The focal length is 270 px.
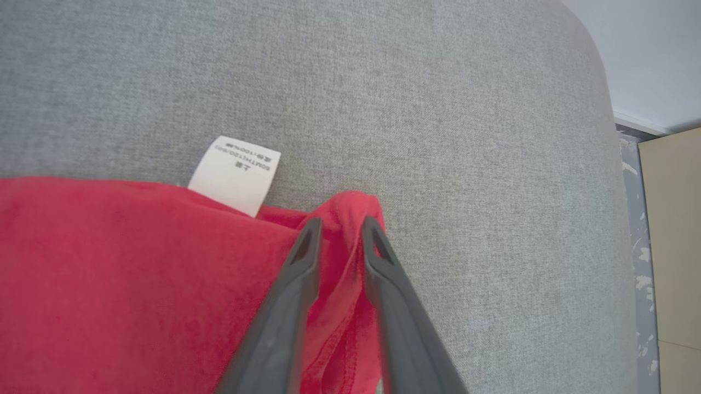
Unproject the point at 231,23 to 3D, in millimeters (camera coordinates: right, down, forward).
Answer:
(-55, -90, 121)

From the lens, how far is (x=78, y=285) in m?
0.090

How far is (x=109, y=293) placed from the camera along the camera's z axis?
9.2 centimetres

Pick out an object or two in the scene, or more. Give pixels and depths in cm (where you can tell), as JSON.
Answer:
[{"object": "plain pale wall", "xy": [651, 50]}, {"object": "thin dark skirting", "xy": [639, 136], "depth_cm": 74.2}, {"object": "flat beige panel", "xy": [675, 236]}]

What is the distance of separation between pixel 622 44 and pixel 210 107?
2.161 ft

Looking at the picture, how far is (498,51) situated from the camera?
17.9cm

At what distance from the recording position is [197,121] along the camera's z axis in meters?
0.110

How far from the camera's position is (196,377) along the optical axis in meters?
0.100

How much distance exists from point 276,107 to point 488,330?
159mm

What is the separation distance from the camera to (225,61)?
11.7 cm

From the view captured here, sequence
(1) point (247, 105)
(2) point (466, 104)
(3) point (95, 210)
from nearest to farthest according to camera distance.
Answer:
1. (3) point (95, 210)
2. (1) point (247, 105)
3. (2) point (466, 104)

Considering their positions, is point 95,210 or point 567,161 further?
point 567,161

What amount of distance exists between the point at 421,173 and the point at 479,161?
1.66 inches

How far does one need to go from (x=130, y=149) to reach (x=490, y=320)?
7.44 inches

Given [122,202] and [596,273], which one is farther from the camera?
[596,273]

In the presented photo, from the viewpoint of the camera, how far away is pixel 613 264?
20.0 cm

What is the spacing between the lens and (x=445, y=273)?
141 mm

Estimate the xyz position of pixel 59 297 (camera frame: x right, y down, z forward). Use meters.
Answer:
(-0.101, 0.028, 0.087)
